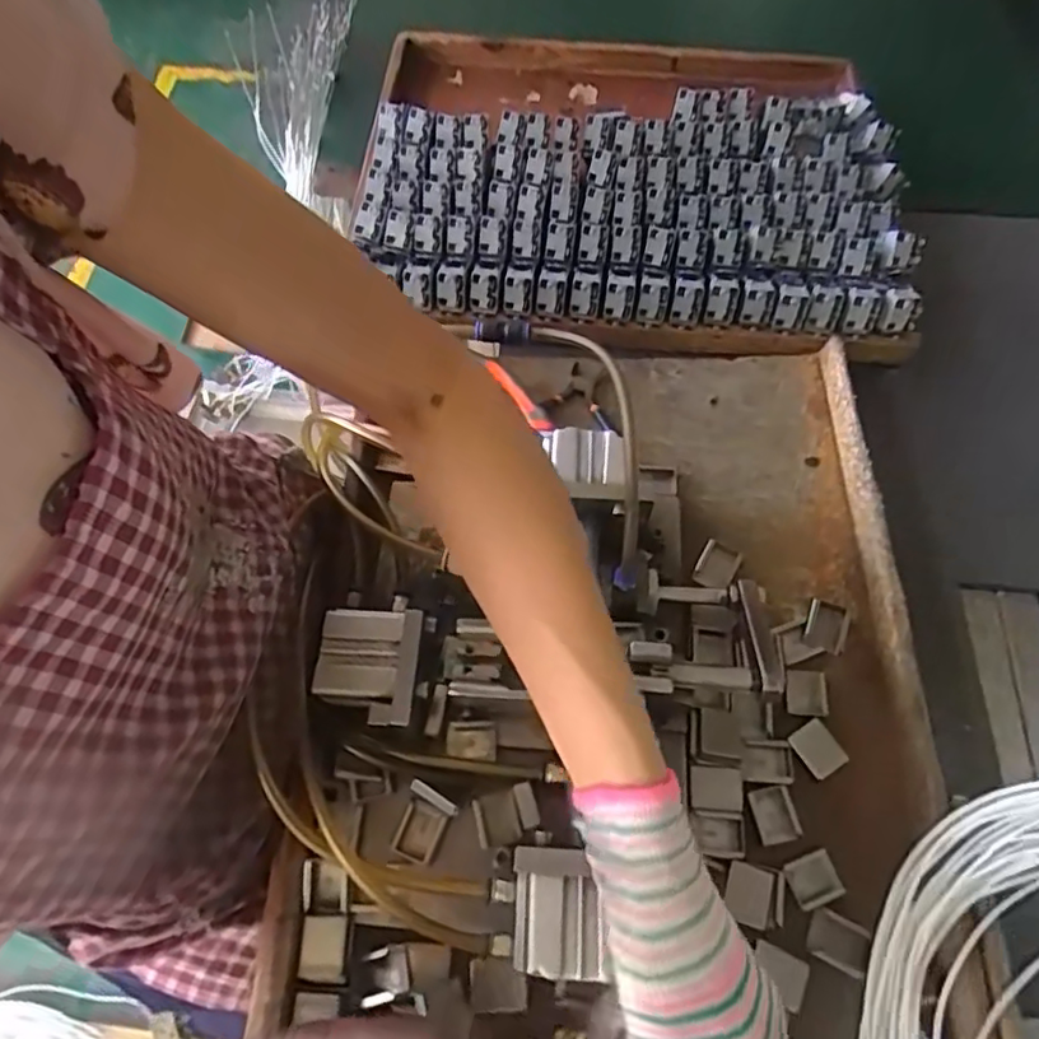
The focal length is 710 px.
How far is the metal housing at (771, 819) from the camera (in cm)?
44.6
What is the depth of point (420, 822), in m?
0.419
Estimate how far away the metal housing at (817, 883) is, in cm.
42.8
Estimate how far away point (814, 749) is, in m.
0.457
